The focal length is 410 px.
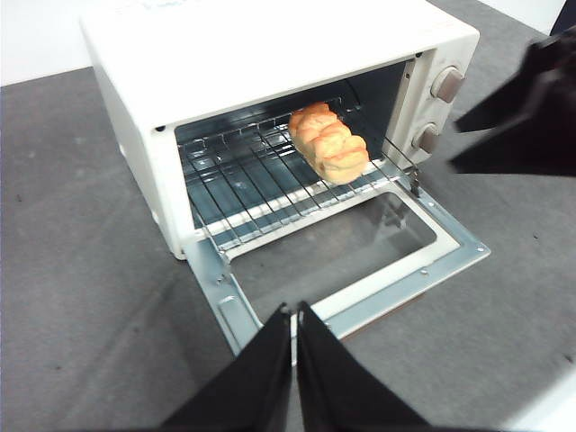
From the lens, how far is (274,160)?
1.788 feet

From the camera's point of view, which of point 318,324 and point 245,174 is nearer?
point 318,324

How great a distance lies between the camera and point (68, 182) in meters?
0.526

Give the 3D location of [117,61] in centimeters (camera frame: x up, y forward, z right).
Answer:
(13.1, 34.7, -15.0)

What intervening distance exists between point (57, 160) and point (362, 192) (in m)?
0.406

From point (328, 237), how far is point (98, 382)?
0.281m

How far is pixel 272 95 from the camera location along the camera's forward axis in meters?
0.333

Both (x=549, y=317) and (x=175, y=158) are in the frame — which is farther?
(x=549, y=317)

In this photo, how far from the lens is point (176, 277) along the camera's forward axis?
1.462ft

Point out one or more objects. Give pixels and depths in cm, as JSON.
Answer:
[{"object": "oven", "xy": [269, 54], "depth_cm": 36.6}, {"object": "bread", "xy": [328, 142], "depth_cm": 42.5}]

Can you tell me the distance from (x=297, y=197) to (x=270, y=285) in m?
0.105

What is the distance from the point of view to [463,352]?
0.408m

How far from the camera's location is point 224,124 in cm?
54.2

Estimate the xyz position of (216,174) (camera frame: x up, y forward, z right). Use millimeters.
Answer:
(54, 525, -101)

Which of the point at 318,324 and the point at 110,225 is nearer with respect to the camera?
the point at 318,324

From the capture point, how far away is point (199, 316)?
41.8cm

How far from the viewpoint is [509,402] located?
38.0cm

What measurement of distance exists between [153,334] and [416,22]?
411 millimetres
